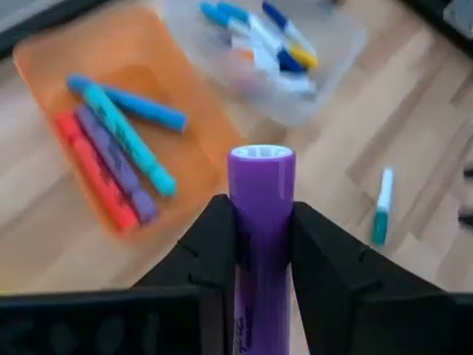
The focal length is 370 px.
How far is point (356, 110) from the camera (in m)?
0.426
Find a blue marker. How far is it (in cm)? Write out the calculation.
Pixel: (146, 108)
Edge pixels: (68, 79), (185, 123)
Apparent size = √((185 - 68)² + (123 - 79)²) = 125 px
Physical size ≈ 11.9 cm
Depth = focal length · physical size / apparent size = 370 · 11.9 / 125 = 35.2 cm
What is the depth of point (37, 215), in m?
0.312
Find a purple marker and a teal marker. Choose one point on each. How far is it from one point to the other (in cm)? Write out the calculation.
Purple marker: pixel (103, 140), depth ≈ 33.0 cm
Teal marker: pixel (108, 113), depth ≈ 33.1 cm
Difference across the image ≈ 2.5 cm
Depth difference = 33.1 - 33.0 = 0.1 cm
Straight-line distance = √(difference across the image² + depth difference²) = √(2.5² + 0.1²) = 2.5 cm
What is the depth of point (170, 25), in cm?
41.6
